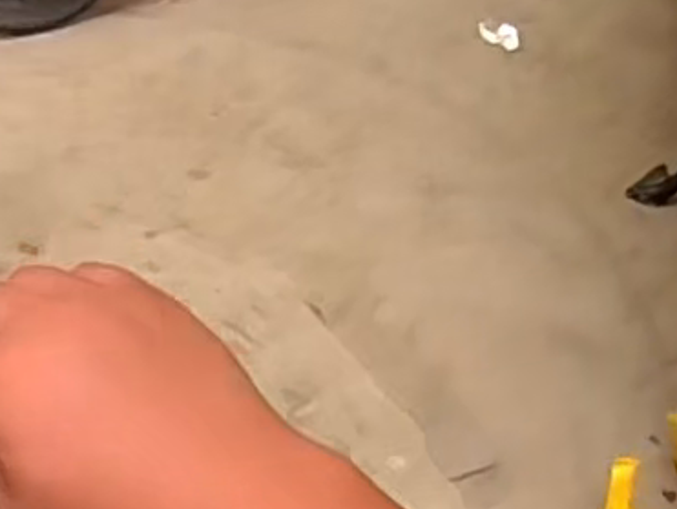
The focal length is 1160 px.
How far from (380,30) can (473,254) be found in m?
0.78

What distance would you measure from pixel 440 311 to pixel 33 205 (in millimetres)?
625

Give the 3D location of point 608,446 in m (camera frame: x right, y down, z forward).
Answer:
(0.306, 0.217, 1.319)

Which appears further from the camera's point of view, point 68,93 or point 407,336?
point 68,93

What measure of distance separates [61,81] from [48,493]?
1.62 metres

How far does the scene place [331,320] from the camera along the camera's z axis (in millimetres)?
1462

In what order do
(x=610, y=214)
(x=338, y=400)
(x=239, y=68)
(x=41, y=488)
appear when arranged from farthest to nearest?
(x=239, y=68)
(x=610, y=214)
(x=338, y=400)
(x=41, y=488)

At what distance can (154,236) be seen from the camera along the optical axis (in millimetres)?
1619

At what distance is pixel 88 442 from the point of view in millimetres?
354

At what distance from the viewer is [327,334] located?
4.619 feet

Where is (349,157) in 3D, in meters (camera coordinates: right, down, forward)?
(0.016, -0.148, 1.768)

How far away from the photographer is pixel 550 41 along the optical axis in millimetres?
2152

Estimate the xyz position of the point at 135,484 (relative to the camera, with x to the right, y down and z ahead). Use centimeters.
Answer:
(-6.2, 7.0, 35.3)

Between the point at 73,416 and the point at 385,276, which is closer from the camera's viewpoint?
the point at 73,416

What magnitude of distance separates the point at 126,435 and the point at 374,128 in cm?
149.9

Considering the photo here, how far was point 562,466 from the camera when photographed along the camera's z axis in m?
1.28

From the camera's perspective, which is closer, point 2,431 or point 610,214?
point 2,431

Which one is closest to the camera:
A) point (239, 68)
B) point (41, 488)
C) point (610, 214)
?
point (41, 488)

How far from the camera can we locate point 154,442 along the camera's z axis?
0.36 metres

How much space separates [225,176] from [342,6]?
66.5cm

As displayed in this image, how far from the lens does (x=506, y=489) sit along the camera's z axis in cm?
124.5

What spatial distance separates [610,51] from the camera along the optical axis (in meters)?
2.11

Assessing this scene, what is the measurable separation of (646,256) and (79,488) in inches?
54.11
